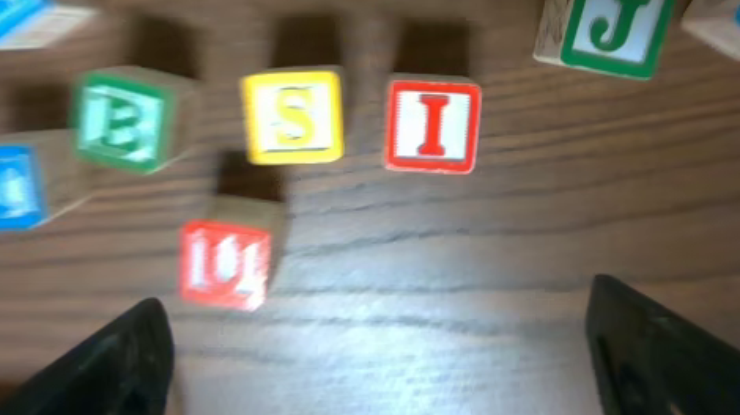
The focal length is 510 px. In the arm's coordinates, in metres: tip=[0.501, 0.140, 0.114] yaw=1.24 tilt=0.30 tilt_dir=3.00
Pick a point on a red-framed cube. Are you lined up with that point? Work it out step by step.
Red-framed cube: at (433, 117)
Where the gripper would land: (381, 196)
Gap right in the image ≈ 0.018 m
Gap up in the image ≈ 0.035 m
Image right, in the arm's axes = (cos(yaw), sin(yaw)) = (cos(1.24), sin(1.24)) = (0.325, 0.946)
Image up, in the arm's axes = (-sin(yaw), cos(yaw)) = (-0.946, 0.325)
Move = gap right · image right + gap up · image up = 0.018 · (0.325, 0.946) + 0.035 · (-0.946, 0.325) = (-0.027, 0.028) m
Goal = tip + move = (0.501, 0.140) + (-0.027, 0.028) = (0.474, 0.168) m
Length of the move = √((-0.027)² + 0.028²) = 0.039 m
Lined up (within 0.02 m)? 0.039 ≥ 0.02, so no
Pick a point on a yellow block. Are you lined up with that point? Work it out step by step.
Yellow block: at (293, 101)
Where the gripper would land: (381, 196)
Gap right in the image ≈ -0.028 m
Gap up in the image ≈ 0.039 m
Image right, in the arm's axes = (cos(yaw), sin(yaw)) = (cos(1.24), sin(1.24)) = (0.325, 0.946)
Image up, in the arm's axes = (-sin(yaw), cos(yaw)) = (-0.946, 0.325)
Move = gap right · image right + gap up · image up = -0.028 · (0.325, 0.946) + 0.039 · (-0.946, 0.325) = (-0.046, -0.014) m
Goal = tip + move = (0.501, 0.140) + (-0.046, -0.014) = (0.455, 0.126) m
Length of the move = √((-0.046)² + (-0.014)²) = 0.048 m
Lined up (within 0.02 m)? 0.048 ≥ 0.02, so no
